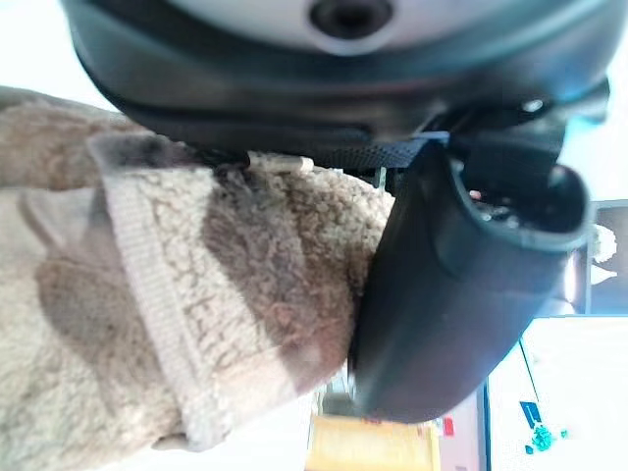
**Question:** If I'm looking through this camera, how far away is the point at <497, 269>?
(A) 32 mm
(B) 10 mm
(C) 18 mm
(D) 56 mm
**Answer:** (D)

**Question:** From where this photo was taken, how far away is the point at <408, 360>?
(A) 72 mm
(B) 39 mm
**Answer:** (A)

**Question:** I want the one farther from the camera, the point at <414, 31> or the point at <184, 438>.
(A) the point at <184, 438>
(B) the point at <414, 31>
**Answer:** (A)

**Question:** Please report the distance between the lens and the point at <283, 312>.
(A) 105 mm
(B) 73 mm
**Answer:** (B)

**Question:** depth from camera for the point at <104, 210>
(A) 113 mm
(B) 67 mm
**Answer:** (B)

